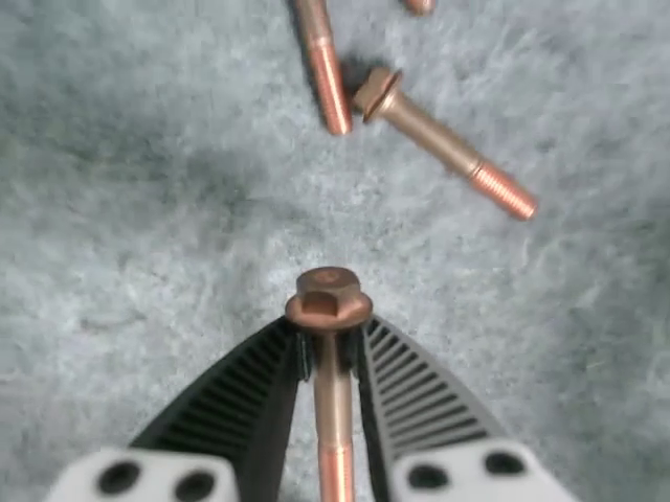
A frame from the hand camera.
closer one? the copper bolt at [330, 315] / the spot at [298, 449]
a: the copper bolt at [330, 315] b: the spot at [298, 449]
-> a: the copper bolt at [330, 315]
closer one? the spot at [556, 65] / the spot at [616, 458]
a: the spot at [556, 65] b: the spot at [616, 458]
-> a: the spot at [556, 65]
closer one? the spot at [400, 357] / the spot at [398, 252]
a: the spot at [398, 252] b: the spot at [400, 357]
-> b: the spot at [400, 357]
